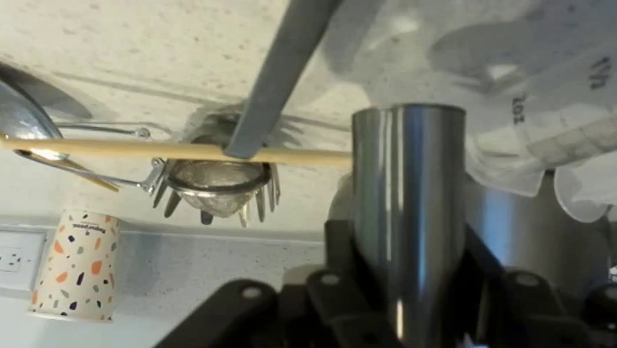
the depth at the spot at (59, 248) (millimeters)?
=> 537 millimeters.
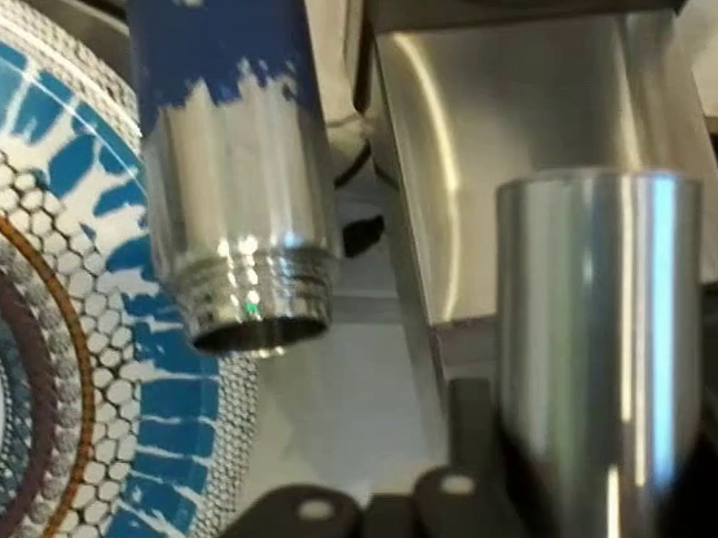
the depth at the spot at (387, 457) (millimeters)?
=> 698 millimeters.
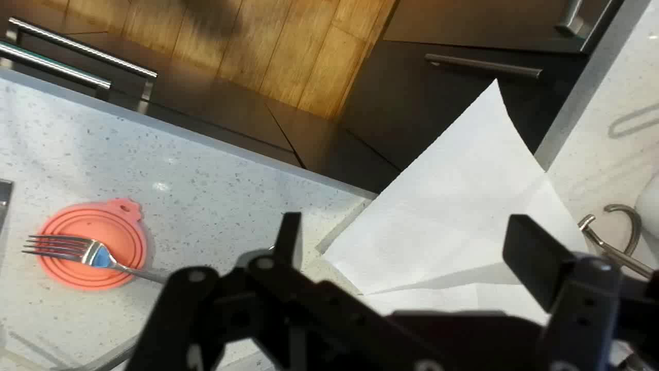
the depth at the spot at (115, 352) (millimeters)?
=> 444 millimeters.
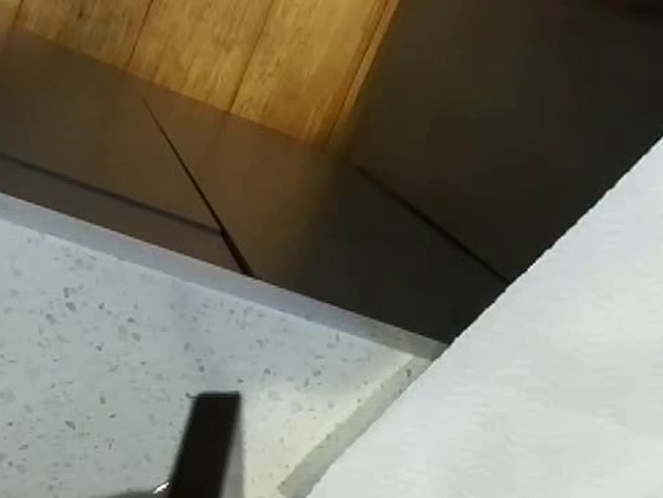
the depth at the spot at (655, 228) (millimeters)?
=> 454 millimeters.
